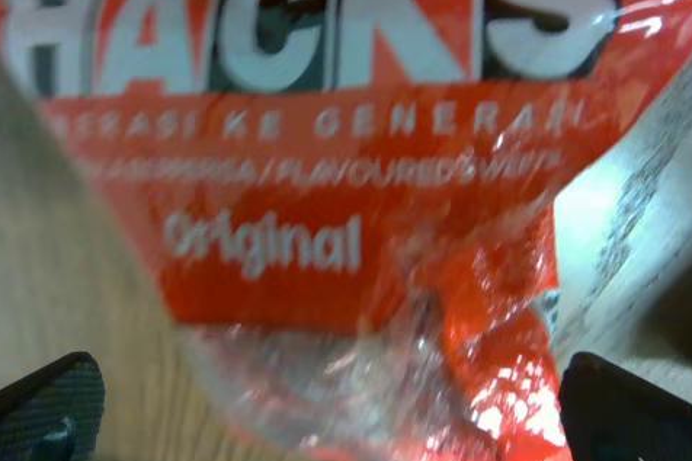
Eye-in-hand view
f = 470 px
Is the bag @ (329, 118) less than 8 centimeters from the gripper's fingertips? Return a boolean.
True
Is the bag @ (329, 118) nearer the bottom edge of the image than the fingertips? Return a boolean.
False
